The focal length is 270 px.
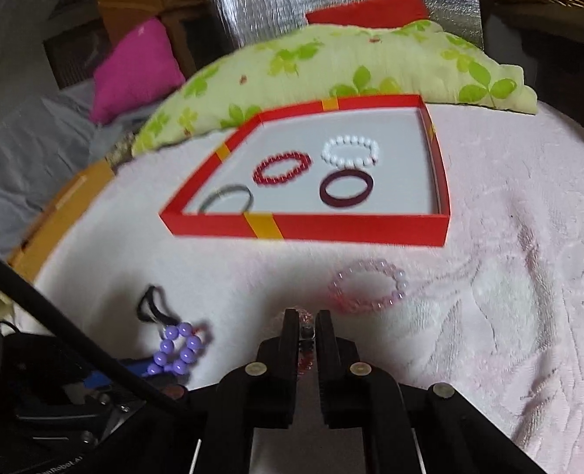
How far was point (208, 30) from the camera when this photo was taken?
859mm

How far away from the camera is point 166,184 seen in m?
0.40

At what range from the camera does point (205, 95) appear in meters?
0.49

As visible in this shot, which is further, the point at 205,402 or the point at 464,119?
the point at 464,119

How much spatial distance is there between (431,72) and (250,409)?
471 millimetres

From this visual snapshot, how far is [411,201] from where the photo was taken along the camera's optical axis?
0.681 ft

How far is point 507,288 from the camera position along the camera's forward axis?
133 millimetres

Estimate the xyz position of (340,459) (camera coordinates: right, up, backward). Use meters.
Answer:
(0.024, -0.114, -0.101)

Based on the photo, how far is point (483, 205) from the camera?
191 millimetres

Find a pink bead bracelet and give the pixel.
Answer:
[368, 290]

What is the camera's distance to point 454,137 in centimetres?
27.6

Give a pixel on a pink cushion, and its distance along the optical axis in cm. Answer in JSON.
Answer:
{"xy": [135, 66], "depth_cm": 67.3}

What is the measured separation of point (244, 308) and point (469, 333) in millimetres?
149

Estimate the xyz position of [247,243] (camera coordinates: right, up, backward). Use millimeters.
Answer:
(-39, -6, -231)

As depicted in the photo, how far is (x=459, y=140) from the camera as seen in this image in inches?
10.64

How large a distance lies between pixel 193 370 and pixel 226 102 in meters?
0.47

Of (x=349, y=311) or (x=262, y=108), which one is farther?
(x=262, y=108)

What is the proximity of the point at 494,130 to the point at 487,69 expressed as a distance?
0.451 feet
